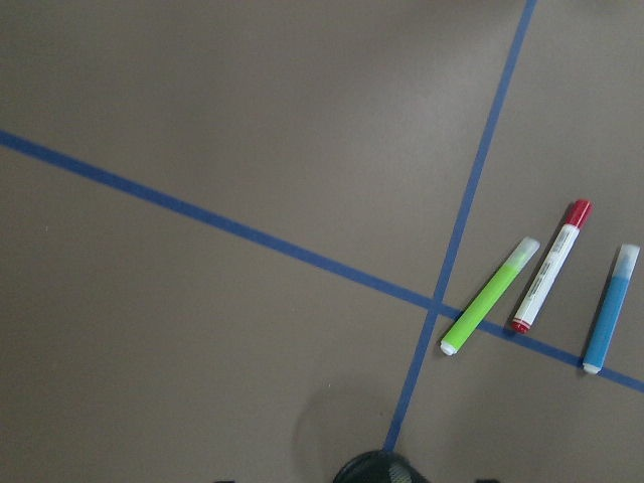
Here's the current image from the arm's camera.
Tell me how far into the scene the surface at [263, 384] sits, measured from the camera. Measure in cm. approximately 35.9 centimetres
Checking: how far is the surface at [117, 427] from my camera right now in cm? approximately 32.9 centimetres
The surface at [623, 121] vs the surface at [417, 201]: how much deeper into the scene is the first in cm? approximately 6.9 centimetres
